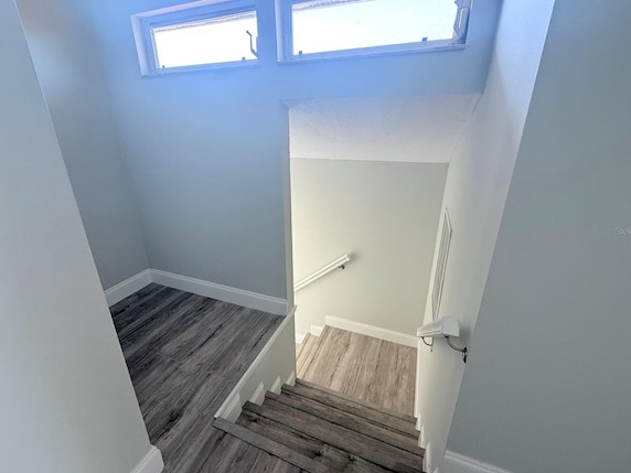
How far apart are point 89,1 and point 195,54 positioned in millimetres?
806

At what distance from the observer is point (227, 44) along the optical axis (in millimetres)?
1819

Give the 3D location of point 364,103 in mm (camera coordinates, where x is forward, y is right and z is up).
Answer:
(1631, 277, 771)

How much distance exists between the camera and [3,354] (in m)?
0.68

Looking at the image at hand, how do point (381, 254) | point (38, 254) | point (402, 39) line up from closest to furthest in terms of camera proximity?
1. point (38, 254)
2. point (402, 39)
3. point (381, 254)

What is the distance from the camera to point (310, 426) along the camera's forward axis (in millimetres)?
1801

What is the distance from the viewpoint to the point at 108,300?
2.38m

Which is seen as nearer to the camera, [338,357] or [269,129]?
[269,129]

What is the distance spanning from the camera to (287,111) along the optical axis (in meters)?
1.86

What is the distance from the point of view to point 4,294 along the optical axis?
667mm

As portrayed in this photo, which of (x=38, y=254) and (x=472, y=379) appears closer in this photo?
(x=38, y=254)

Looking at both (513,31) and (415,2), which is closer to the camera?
(513,31)

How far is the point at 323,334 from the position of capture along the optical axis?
375 centimetres

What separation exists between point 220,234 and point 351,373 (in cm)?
215

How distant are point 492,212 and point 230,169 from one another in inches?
66.5

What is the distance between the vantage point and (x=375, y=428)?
6.80 ft

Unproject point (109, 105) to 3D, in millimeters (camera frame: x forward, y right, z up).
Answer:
(2185, -1660, 1058)

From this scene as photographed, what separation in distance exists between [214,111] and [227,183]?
505mm

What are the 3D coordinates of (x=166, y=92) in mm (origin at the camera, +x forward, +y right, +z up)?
(1990, -1091, 1052)

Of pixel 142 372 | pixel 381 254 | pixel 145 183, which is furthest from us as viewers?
pixel 381 254

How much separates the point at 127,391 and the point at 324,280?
2785 millimetres

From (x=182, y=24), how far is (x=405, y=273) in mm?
3027

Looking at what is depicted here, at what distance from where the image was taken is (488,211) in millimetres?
1077
